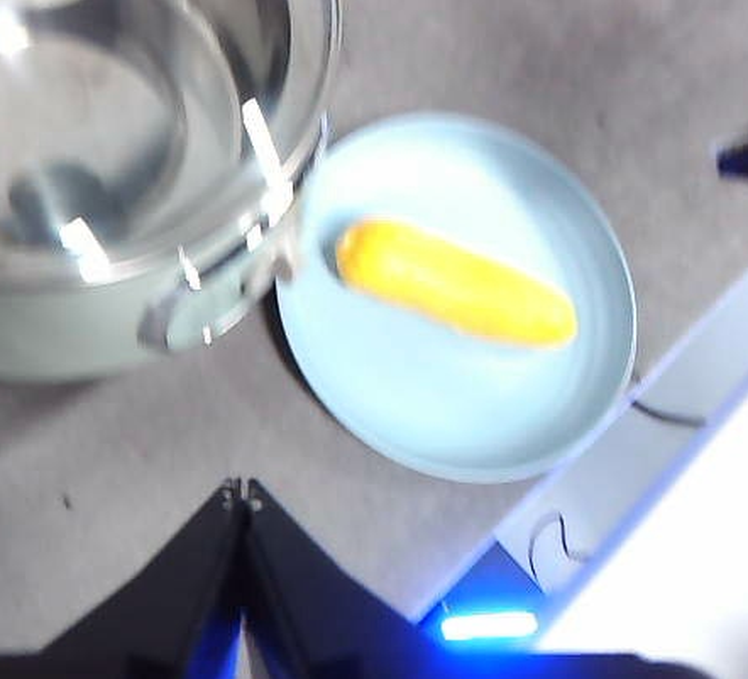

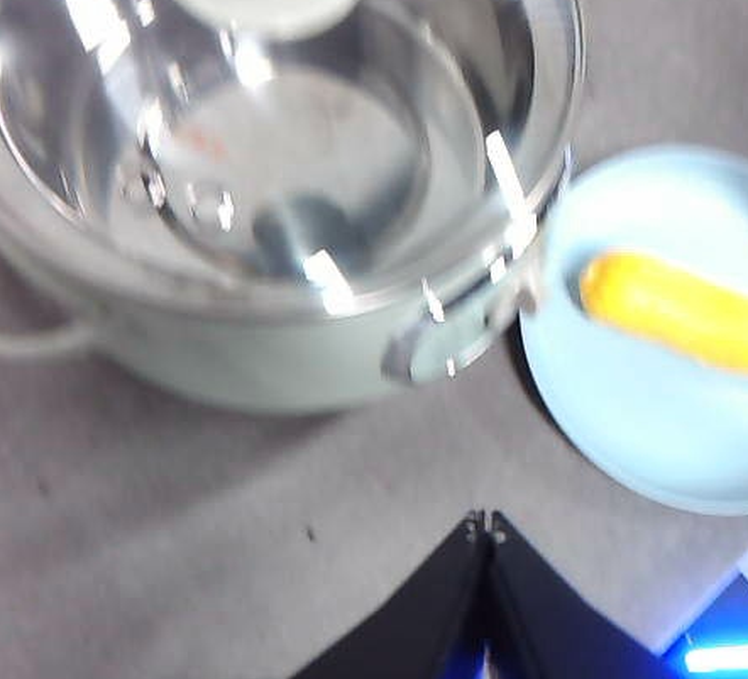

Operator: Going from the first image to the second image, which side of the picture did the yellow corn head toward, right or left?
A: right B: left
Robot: A
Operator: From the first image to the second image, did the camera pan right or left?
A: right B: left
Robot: B
